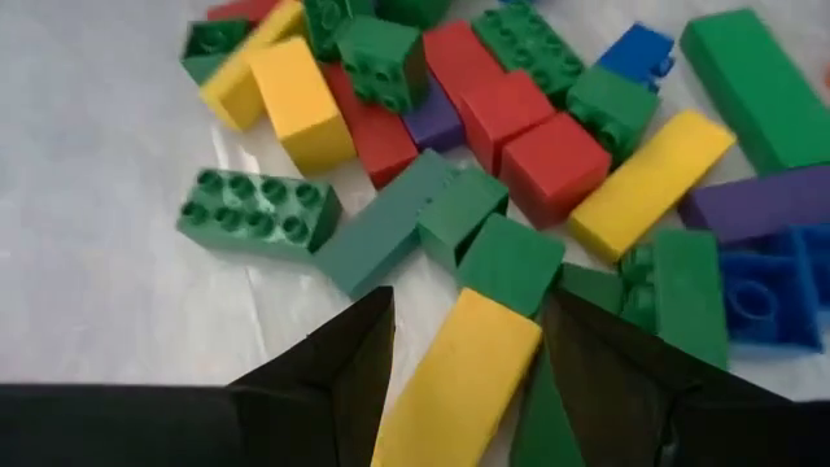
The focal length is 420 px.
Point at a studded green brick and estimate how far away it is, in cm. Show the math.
Location: (257, 214)
Edge pixels: (185, 205), (337, 225)
Size in the image = √((337 − 185)² + (225 − 205)²) = 153 px
True size ≈ 6.6 cm
Depth = focal length × true size / size in the image = 420 × 6.6 / 153 = 18.1 cm
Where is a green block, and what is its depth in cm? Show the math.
Location: (512, 263)
Edge pixels: (470, 245), (552, 282)
Size in the image = √((552 − 470)² + (282 − 245)²) = 90 px
True size ≈ 3.0 cm
Depth = focal length × true size / size in the image = 420 × 3.0 / 90 = 14.0 cm
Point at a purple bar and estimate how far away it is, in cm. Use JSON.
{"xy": [759, 205], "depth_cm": 16.0}
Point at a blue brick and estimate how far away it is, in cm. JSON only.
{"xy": [765, 292], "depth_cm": 13.8}
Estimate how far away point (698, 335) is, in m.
0.13
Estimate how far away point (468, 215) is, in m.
0.15
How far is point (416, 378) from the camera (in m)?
0.13
